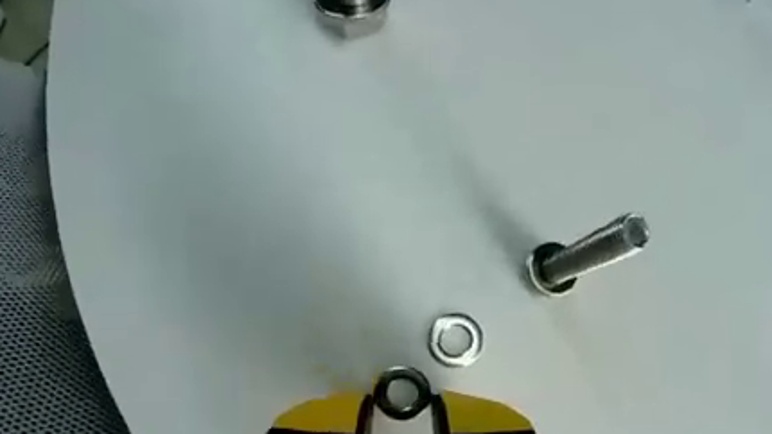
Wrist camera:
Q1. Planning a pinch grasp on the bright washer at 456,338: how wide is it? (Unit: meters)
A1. ~0.019 m

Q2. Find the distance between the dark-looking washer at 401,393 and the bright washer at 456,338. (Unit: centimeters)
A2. ~2.8 cm

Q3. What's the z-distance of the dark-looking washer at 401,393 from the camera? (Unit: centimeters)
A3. ~12.4 cm

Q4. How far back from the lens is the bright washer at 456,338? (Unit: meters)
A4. ~0.129 m

